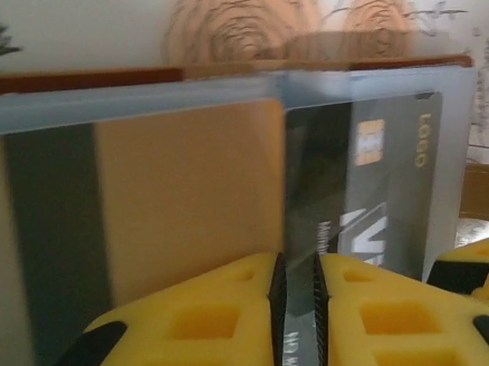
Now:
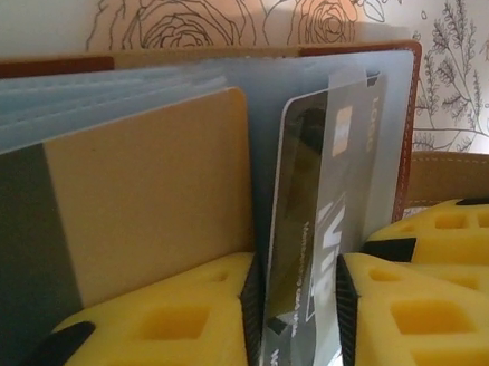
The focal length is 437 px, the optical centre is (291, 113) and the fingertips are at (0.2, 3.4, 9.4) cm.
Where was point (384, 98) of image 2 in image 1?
[440, 116]
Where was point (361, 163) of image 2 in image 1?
[407, 177]
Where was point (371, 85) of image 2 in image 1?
[420, 100]
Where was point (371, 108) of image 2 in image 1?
[418, 124]
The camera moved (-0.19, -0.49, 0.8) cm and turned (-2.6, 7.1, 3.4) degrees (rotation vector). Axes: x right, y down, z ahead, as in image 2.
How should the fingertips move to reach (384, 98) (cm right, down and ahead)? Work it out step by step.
In image 1: (440, 116)
Lens distortion: small
With the camera's turn undone = (440, 116) rotated by (2.6, -7.1, -3.4) degrees = (381, 89)
Shift in y = 89 - 98 = -9 px, too small to triangulate
Estimated depth: about 12.4 cm
Right of the camera = (x - centre x) * depth / focal length = (384 - 291) * 12.4 / 437 = 2.6 cm
Down from the camera = (y - centre y) * depth / focal length = (98 - 113) * 12.4 / 437 = -0.4 cm
From the fingertips = (right, down, depth) - fingertips = (2.6, -0.4, 12.4) - (0.2, 3.4, 9.4) = (2.4, -3.8, 3.0) cm
Is that point where the fingertips would close? no
